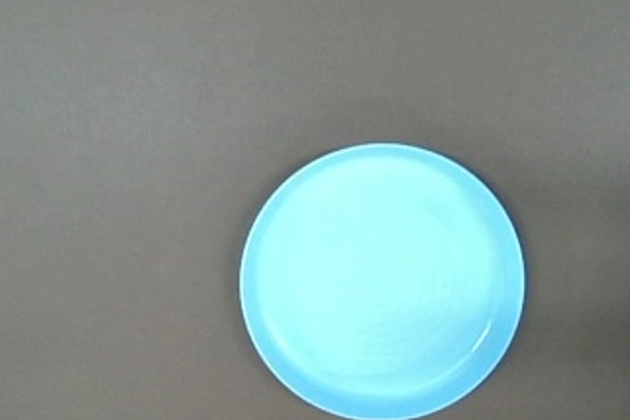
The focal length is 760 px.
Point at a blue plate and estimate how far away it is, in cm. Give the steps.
Location: (383, 271)
Edges: (240, 282), (523, 282)
Span in the image = 523 - 240 = 283 px
Actual span ≈ 18.5 cm
Depth = focal length * actual span / span in the image = 760 * 18.5 / 283 = 49.7 cm
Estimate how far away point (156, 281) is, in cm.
52.7
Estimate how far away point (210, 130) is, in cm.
50.5
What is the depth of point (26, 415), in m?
0.553
